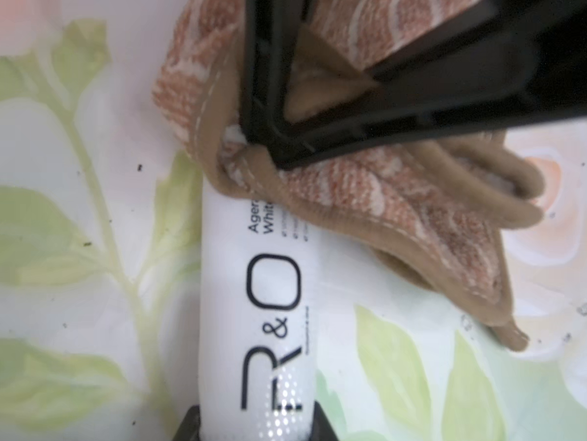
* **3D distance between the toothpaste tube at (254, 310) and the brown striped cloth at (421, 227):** 0.050 meters
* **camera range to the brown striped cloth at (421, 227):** 0.094 meters
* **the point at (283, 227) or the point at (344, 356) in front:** the point at (283, 227)
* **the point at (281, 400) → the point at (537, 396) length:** 0.113 meters
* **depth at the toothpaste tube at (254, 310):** 0.077 meters
